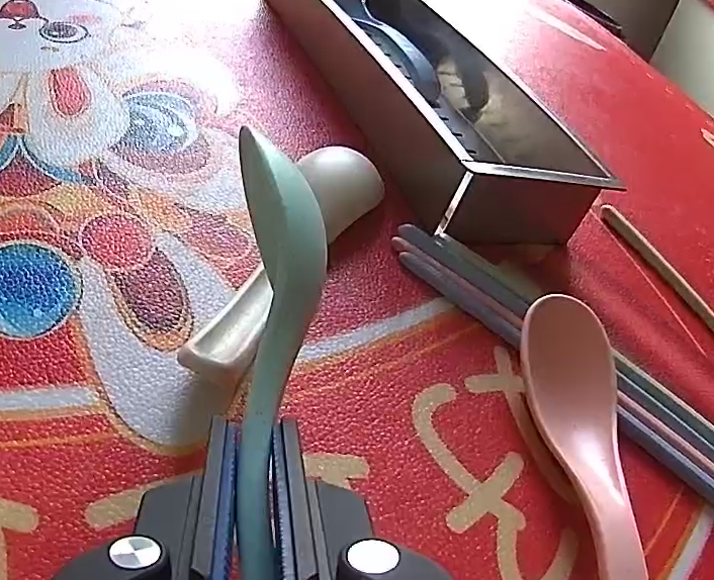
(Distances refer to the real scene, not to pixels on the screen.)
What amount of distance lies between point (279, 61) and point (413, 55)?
0.08m

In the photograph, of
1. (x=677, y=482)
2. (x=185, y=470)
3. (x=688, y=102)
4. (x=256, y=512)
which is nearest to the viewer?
(x=256, y=512)

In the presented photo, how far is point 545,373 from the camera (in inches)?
7.85

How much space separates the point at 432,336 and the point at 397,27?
279mm

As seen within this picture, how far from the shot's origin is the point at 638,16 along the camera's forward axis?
1.87m

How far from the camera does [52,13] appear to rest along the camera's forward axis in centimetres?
30.0

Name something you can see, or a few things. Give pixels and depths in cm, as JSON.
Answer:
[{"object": "tray", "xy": [519, 189], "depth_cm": 24.5}, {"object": "pink spoon", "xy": [574, 371], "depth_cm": 20.1}, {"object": "teal spoon", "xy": [281, 250], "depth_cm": 13.3}, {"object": "chopstick", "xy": [660, 265], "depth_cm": 30.8}, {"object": "cream spoon", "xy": [337, 189], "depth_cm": 22.6}]

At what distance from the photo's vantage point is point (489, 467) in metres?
0.18

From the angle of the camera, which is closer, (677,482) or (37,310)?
(37,310)

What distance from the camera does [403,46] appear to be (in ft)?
1.15

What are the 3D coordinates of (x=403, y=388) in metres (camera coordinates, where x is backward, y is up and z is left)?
(-0.191, -0.030, -0.015)

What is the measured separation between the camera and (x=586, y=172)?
0.915 feet

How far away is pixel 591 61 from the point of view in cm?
59.5

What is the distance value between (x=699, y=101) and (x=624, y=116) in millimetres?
1579

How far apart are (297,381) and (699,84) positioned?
2.02m

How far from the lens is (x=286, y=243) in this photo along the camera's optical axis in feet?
0.43

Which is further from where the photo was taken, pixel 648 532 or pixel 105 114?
pixel 105 114

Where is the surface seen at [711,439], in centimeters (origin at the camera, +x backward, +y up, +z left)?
(-22.3, -6.1, -14.9)
